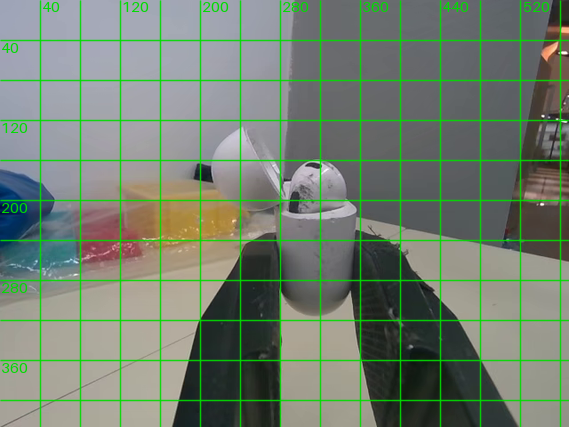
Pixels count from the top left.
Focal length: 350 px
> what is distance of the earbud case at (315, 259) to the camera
8 centimeters
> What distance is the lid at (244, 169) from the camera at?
8 centimeters
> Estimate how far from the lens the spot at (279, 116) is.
91 centimeters
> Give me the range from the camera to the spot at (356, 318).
8 centimeters
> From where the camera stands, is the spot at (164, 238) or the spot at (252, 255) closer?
the spot at (252, 255)
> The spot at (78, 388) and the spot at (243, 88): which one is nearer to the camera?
the spot at (78, 388)
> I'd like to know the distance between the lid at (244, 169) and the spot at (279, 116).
87 centimeters
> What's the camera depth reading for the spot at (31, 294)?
32 centimeters
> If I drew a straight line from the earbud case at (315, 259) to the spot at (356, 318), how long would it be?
2 centimeters
